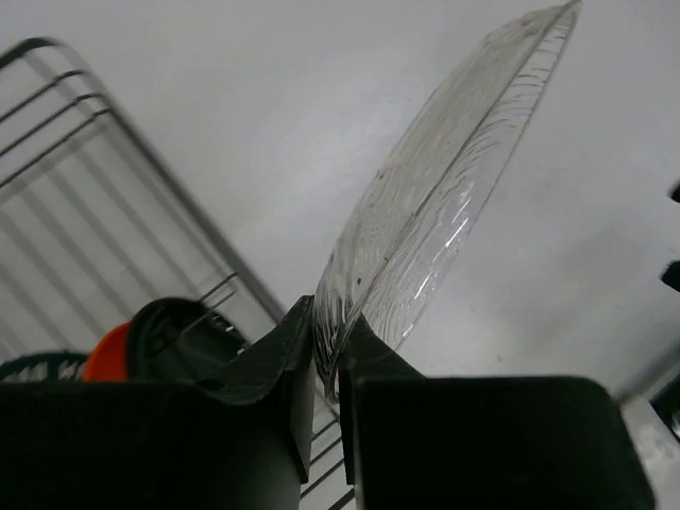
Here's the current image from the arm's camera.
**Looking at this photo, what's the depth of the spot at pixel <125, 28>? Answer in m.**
The spot at pixel <125, 28> sits about 0.395 meters away.

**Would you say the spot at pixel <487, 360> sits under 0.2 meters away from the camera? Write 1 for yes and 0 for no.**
0

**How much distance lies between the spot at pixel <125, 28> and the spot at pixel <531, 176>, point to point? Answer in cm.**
Close to 43.4 centimeters.

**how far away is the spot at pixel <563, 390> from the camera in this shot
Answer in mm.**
34 millimeters, roughly.

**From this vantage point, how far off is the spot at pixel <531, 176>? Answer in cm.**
Approximately 44.1 centimeters.

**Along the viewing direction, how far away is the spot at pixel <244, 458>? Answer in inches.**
The camera is 2.1 inches from the spot at pixel <244, 458>.

